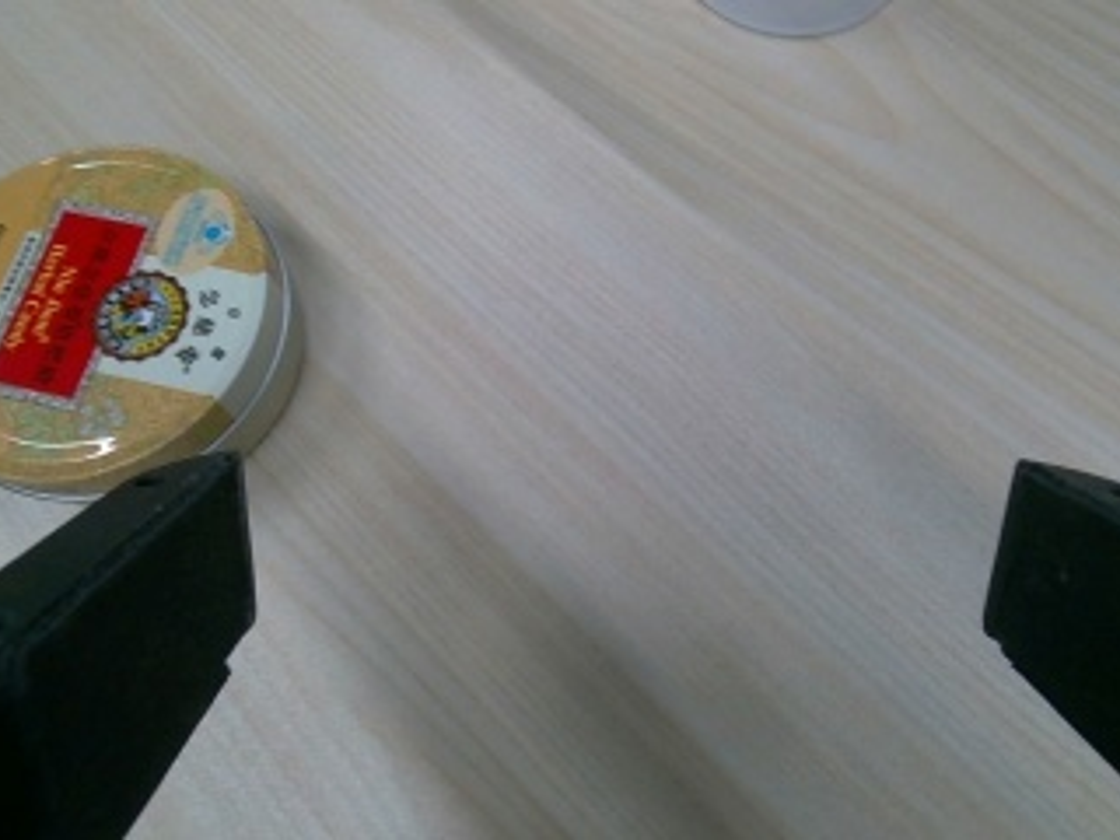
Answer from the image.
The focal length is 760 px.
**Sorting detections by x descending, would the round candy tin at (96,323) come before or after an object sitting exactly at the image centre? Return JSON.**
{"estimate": "after"}

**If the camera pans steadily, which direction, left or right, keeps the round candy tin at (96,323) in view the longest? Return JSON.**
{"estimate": "left"}

